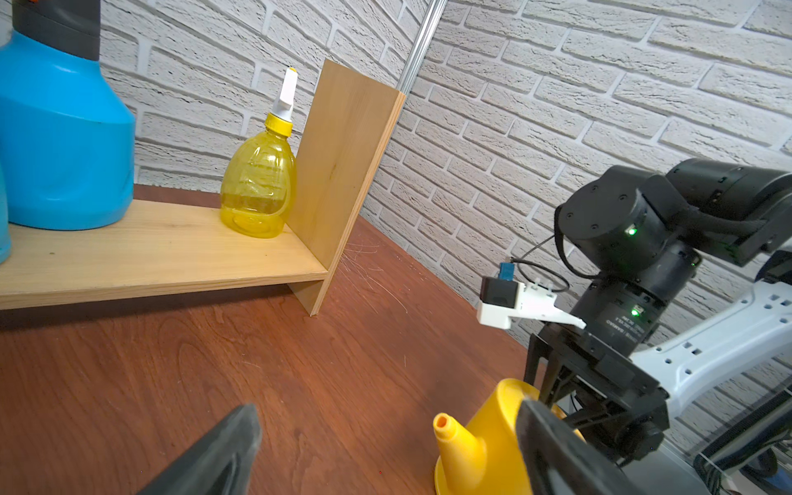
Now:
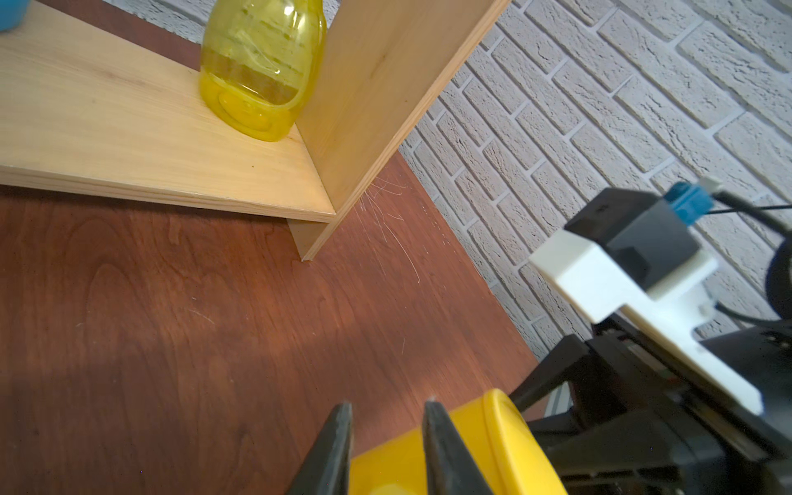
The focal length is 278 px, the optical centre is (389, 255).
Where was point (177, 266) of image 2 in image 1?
[227, 336]
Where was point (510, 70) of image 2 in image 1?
[432, 139]
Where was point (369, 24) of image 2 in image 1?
[321, 149]
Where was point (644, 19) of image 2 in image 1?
[506, 85]
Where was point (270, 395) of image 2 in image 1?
[311, 407]
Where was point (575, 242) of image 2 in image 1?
moved
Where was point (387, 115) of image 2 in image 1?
[346, 198]
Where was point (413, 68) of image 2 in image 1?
[354, 167]
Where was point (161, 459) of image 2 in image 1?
[249, 453]
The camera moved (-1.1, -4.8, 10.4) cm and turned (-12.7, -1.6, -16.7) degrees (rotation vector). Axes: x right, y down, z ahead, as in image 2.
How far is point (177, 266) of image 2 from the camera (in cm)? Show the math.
Same point in image 1: (227, 336)
Lens distortion: small
With the camera's turn undone = (227, 336) rotated by (12.7, 1.6, 16.7) degrees = (233, 226)
Shift in x = 233 - 177 = 56 px
Pixels from centre = 233 - 389 = -156 px
Depth = (focal length * move right - pixels from centre * move ahead) / shift = (278 * (-1.1) - (-156) * 10.4) / 56 = (-305.8 - (-1622.4)) / 56 = 1316.6 / 56 = 23.5 cm
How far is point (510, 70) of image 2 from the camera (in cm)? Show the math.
Same point in image 1: (432, 139)
Lens distortion: small, but non-square pixels can throw off triangulation
Depth ≈ 62.0 cm
